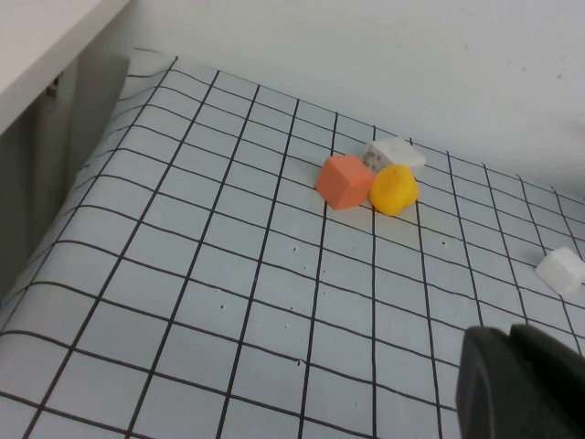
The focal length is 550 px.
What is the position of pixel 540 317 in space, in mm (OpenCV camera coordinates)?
(233, 84, 517)

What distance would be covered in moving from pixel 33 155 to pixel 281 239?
386mm

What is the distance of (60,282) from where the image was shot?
0.370 m

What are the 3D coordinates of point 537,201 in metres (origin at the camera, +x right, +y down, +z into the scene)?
(0.311, -0.032, 0.696)

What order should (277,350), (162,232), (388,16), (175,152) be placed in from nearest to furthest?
(277,350)
(162,232)
(175,152)
(388,16)

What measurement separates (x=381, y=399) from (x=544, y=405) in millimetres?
322

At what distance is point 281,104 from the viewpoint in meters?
0.665

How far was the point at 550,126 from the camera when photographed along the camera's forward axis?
0.698m

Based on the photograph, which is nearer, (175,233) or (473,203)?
(175,233)

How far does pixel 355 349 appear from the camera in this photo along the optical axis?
0.412 meters

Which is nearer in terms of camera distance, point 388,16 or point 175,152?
point 175,152

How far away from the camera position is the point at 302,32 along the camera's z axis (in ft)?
2.131

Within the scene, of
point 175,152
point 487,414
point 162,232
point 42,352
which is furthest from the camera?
point 175,152

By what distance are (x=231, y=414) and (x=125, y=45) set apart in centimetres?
50.3

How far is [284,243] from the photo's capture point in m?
0.474

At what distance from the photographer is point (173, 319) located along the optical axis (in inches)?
14.86

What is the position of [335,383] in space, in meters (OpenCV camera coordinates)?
(0.032, 0.108, 0.383)

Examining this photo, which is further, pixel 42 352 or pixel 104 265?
pixel 104 265

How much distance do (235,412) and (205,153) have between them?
10.77 inches

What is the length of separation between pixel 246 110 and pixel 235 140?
0.225 ft

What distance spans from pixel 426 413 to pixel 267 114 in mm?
377

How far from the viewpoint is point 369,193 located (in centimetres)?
55.8

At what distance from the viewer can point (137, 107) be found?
0.566 m
